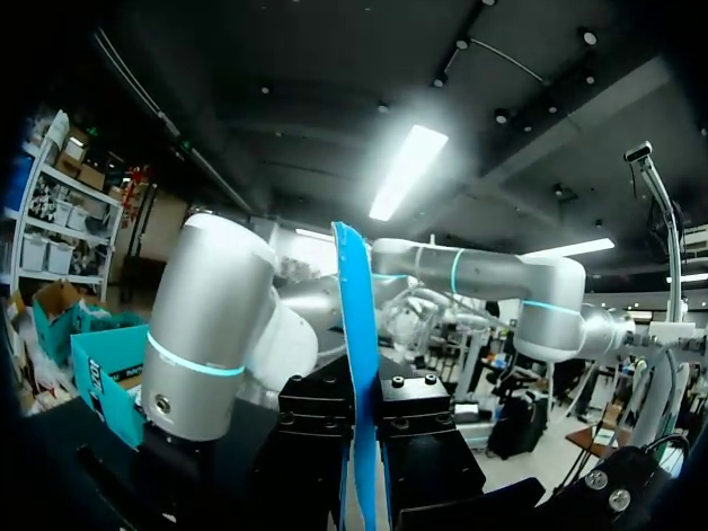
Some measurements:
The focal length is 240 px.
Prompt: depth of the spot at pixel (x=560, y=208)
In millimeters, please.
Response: 2221 millimeters

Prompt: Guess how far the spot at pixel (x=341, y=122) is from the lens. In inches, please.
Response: 85.8 inches

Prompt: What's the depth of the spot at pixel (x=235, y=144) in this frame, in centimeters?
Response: 276.9 centimeters

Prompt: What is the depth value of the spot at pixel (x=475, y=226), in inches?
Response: 133.0 inches

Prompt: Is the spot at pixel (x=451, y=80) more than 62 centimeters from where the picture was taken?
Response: yes

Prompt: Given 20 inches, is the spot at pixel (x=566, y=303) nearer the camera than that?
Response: yes

